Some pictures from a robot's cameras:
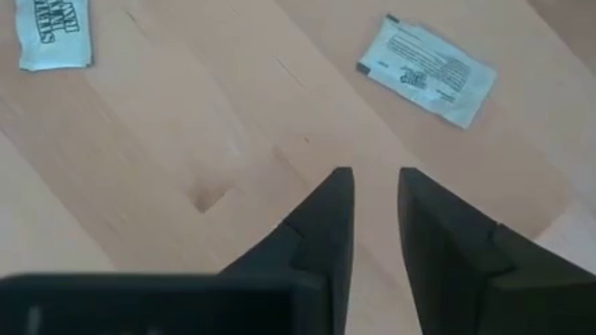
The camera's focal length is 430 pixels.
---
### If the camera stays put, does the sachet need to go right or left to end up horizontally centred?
Left

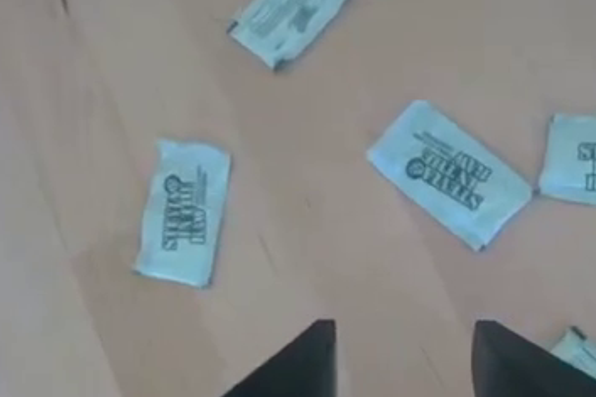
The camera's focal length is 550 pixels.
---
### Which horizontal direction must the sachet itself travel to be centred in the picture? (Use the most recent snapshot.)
Right

